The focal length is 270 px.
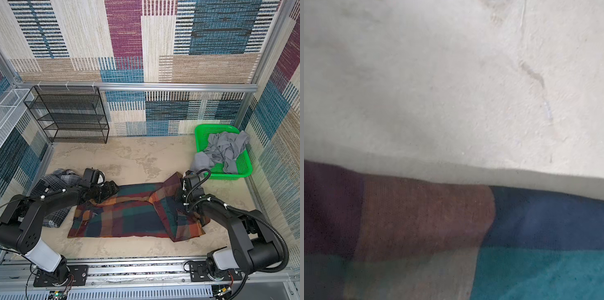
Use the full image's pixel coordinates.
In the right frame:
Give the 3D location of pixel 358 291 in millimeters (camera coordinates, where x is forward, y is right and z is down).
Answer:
(85, -30, 42)

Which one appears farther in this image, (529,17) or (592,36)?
(592,36)

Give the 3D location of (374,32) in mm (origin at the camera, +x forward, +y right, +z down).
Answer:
(95, -26, -35)

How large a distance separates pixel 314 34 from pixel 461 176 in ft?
0.22

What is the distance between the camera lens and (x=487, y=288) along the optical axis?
10.7 cm

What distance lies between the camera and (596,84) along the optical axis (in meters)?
0.16

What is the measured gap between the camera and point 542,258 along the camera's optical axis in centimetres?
11.8

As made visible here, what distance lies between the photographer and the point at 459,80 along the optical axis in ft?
0.37

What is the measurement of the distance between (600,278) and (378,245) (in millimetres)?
116

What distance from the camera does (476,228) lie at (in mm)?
104

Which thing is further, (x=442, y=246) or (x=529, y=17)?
(x=529, y=17)

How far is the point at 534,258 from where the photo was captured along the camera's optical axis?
117 millimetres

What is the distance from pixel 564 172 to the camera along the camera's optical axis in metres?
0.15

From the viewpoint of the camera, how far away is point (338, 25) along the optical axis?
89 millimetres

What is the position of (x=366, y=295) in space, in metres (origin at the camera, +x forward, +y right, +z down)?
(0.086, -0.028, 0.044)

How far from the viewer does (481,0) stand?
0.12 m

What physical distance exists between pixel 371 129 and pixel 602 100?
0.14 metres

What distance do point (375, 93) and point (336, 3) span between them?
26mm

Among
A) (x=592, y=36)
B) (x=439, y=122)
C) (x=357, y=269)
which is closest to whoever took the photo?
(x=357, y=269)

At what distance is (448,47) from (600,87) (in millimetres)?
103

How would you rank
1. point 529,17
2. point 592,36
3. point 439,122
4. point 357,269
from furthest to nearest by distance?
point 592,36 → point 529,17 → point 439,122 → point 357,269

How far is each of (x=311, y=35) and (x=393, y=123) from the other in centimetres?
3.3
